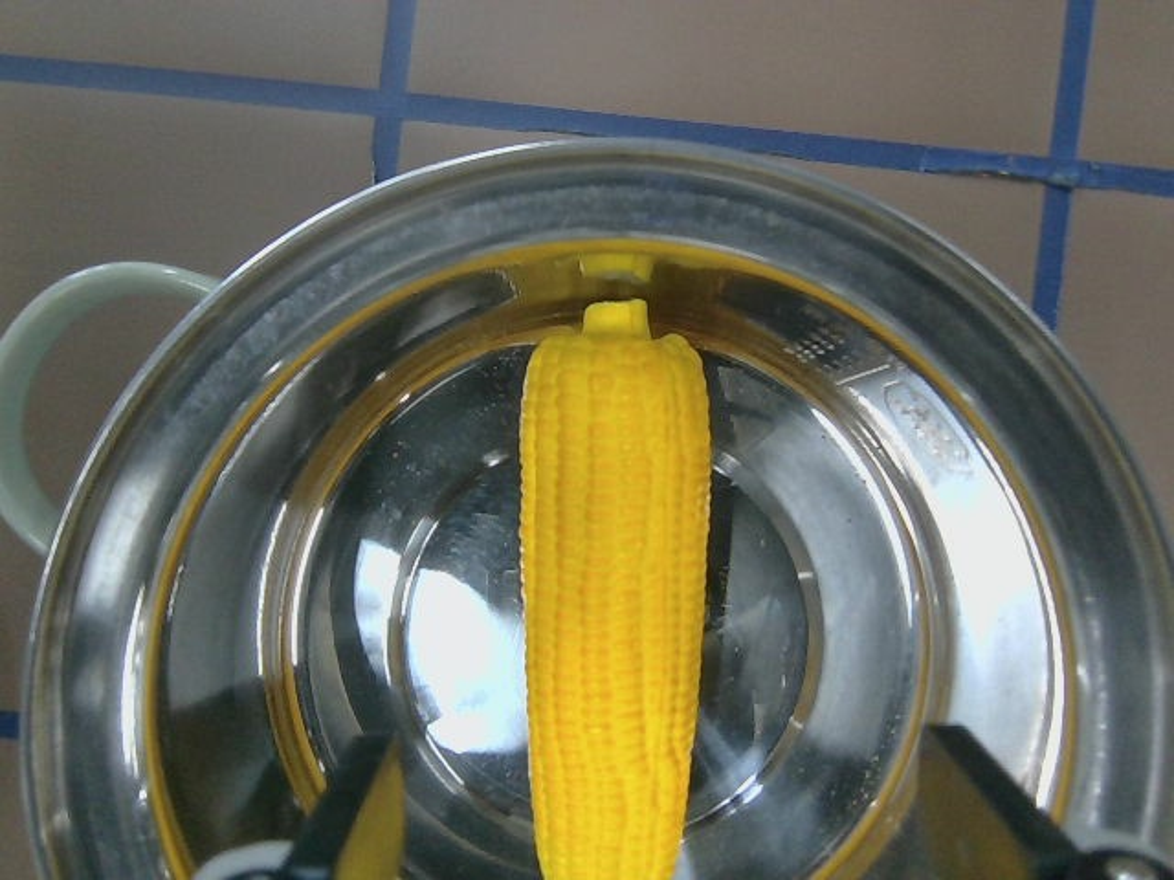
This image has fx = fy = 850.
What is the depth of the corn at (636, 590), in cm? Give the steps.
Actual size ≈ 4.6 cm
Endpoints: (523, 590), (703, 590)
Size in the image = 703 - 523 = 180 px
Distance from the camera = focal length × actual size / size in the image = 850 × 4.6 / 180 = 21.7 cm
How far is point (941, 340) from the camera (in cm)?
17.7
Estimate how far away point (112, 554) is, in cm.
17.6
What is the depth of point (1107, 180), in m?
0.302
